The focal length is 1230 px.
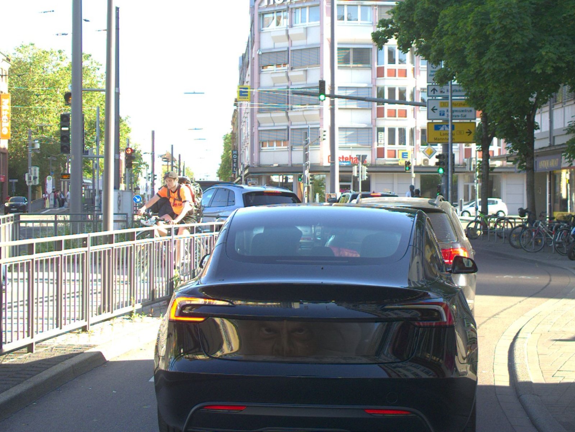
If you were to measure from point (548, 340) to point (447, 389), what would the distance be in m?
6.69

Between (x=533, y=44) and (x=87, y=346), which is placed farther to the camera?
(x=533, y=44)

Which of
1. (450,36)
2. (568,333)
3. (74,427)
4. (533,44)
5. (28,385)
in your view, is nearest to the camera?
(74,427)

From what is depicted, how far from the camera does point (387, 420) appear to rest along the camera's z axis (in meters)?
6.31

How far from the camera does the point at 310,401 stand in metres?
6.35

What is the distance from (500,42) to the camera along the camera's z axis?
28903 millimetres

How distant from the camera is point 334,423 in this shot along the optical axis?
248 inches

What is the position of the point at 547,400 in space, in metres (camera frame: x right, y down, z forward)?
(1.95, 1.37, 9.24)

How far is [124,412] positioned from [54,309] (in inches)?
92.5

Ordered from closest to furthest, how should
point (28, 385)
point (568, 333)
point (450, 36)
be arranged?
point (28, 385), point (568, 333), point (450, 36)

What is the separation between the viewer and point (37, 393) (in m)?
8.69

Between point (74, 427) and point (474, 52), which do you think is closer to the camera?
point (74, 427)

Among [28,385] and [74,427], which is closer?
[74,427]

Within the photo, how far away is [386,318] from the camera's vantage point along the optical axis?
20.9 feet

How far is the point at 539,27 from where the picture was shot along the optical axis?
109 ft

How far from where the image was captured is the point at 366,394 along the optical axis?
6.41 meters

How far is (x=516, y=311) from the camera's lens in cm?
1586

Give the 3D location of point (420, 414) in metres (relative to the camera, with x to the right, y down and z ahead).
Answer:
(0.69, 1.02, 6.43)

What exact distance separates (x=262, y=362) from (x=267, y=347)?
0.08m

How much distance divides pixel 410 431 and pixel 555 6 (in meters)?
28.5

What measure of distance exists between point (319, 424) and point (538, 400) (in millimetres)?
3359

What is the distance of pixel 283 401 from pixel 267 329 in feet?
1.24

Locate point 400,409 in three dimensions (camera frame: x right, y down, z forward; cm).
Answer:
(58, 98, 634)
